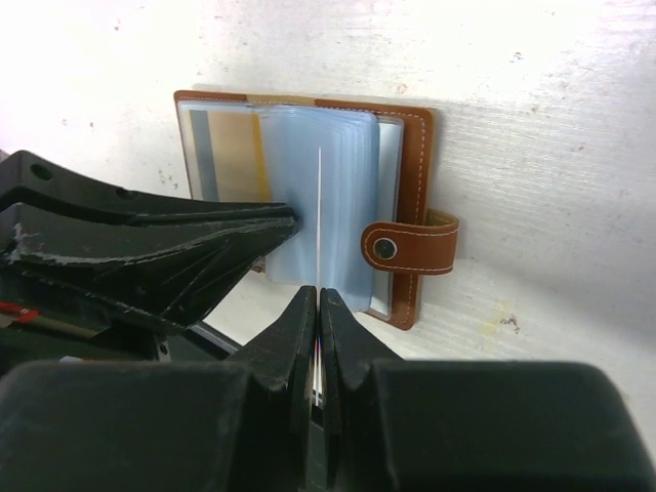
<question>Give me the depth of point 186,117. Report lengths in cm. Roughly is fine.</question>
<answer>22 cm</answer>
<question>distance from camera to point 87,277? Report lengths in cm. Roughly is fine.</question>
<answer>16 cm</answer>
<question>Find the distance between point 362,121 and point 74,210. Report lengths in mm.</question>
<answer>120 mm</answer>
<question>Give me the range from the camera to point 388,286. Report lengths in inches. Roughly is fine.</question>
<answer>8 in</answer>
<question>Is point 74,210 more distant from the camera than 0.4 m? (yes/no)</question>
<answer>no</answer>
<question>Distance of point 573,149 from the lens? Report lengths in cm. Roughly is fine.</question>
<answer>13 cm</answer>
